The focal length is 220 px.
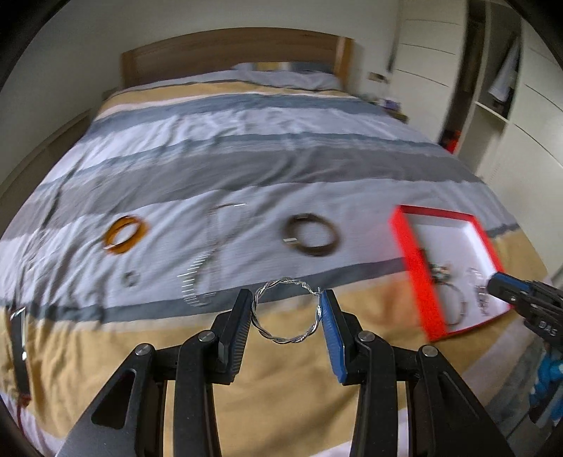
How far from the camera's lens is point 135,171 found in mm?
390

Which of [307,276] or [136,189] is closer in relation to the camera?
[307,276]

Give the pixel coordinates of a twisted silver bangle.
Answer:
[287, 311]

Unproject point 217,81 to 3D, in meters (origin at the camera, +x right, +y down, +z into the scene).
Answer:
(-0.422, -0.982, 1.035)

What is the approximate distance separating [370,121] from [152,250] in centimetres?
88.9

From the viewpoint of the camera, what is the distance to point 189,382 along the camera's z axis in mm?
52

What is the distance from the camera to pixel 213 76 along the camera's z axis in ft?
3.429

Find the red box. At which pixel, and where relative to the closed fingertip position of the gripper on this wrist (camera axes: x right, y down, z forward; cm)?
(415,274), offset (17.1, 1.2, 11.6)

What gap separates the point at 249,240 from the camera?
282 mm

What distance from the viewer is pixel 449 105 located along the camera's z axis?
101.0cm

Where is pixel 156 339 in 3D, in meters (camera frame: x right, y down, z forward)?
(-0.136, 0.105, 0.181)

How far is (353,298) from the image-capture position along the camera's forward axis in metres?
0.233

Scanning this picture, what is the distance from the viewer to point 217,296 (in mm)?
225

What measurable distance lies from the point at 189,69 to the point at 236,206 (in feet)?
5.220

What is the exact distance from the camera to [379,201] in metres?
0.365

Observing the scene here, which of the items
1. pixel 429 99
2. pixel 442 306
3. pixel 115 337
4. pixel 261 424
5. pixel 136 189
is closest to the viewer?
pixel 261 424

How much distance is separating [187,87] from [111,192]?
1063mm

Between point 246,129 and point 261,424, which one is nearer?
point 261,424

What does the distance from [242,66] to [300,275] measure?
1639mm
